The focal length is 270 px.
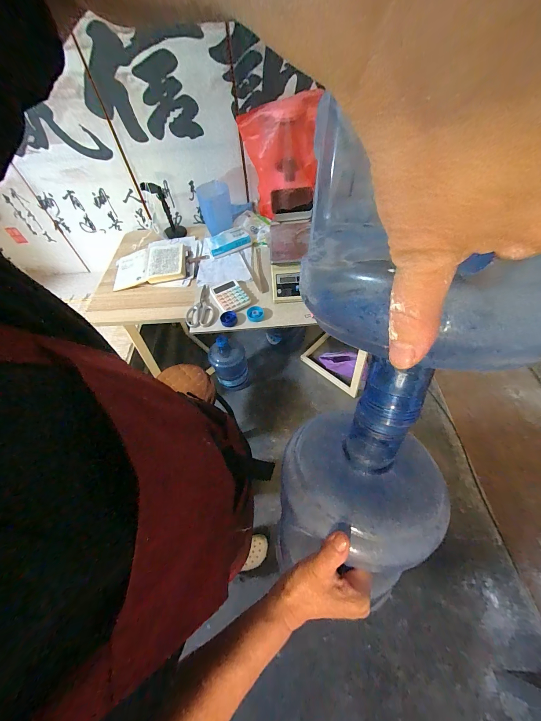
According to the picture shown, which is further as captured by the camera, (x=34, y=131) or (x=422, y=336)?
(x=34, y=131)

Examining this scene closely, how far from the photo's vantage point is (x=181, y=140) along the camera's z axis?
3.894ft

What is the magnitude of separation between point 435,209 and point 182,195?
155.4 centimetres

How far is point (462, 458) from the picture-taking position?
1.36 m

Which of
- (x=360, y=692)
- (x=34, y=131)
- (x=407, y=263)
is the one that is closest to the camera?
(x=407, y=263)

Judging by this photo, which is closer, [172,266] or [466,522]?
[172,266]

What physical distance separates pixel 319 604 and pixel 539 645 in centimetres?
139.3

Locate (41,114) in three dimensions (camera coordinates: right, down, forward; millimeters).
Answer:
(-905, -972, 1075)

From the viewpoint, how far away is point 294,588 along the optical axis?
0.930ft

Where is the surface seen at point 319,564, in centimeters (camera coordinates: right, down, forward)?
(4.8, 20.1, 26.8)

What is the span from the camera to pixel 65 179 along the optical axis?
49.35 inches

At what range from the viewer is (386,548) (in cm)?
26.2

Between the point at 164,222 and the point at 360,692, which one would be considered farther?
the point at 164,222

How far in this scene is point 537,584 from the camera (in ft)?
3.58

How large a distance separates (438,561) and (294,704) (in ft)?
2.51

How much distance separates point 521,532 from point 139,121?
2375 mm

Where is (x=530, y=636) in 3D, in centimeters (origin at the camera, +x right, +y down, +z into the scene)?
(94.6, 100.5, 99.0)

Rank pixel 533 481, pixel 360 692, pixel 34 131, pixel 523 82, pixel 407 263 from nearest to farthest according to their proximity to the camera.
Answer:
pixel 523 82
pixel 407 263
pixel 360 692
pixel 34 131
pixel 533 481

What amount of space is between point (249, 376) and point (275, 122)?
1.30m

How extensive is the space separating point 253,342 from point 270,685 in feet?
5.15

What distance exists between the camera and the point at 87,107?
3.497 feet

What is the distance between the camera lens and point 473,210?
0.302 feet

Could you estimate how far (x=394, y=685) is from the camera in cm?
99.0
